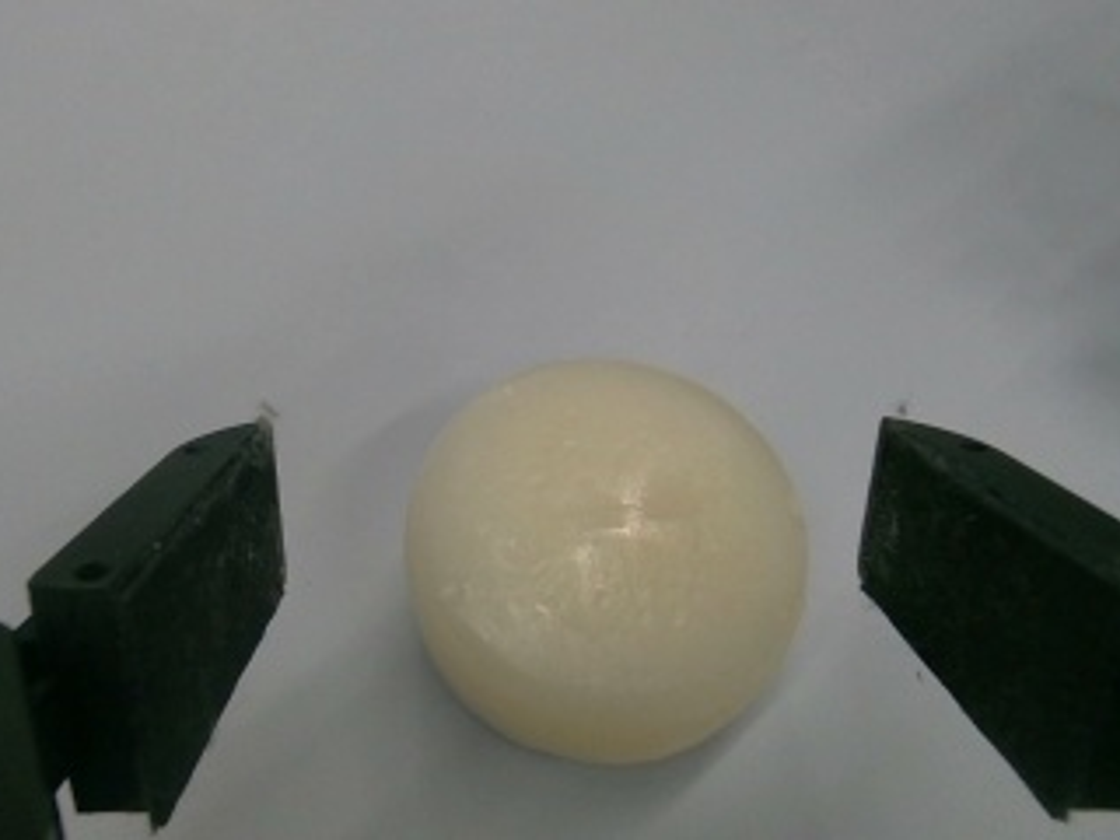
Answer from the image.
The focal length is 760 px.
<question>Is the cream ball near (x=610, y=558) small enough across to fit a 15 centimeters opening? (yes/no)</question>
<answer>yes</answer>
